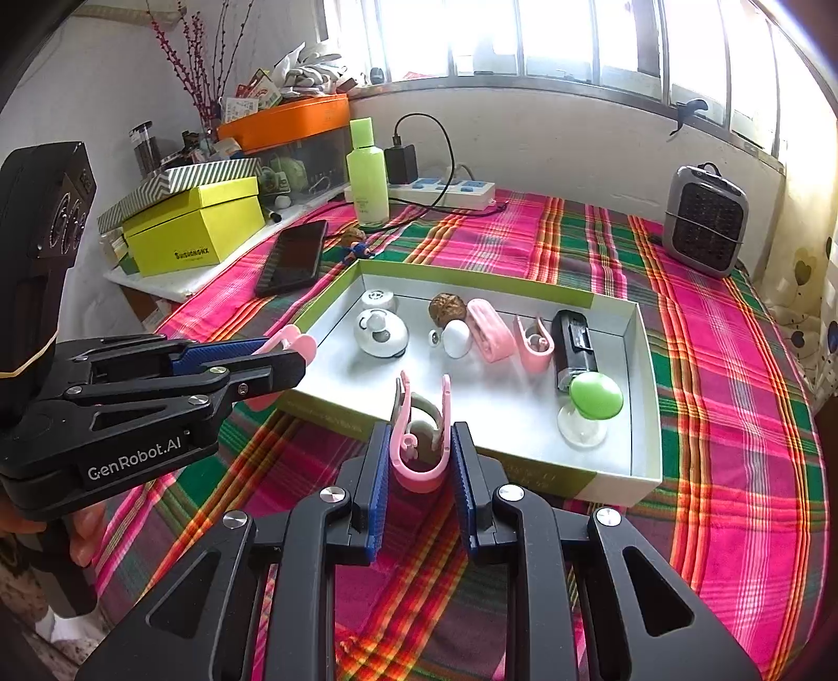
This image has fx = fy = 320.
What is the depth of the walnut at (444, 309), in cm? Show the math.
True size: about 2.7 cm
Edges: (429, 315), (463, 302)
Apparent size = sqrt((463 - 429)^2 + (315 - 302)^2) = 36 px
Depth = focal length * true size / apparent size = 320 * 2.7 / 36 = 24.0 cm
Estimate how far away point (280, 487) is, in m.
0.169
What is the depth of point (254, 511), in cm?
15.8
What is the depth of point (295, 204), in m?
0.575
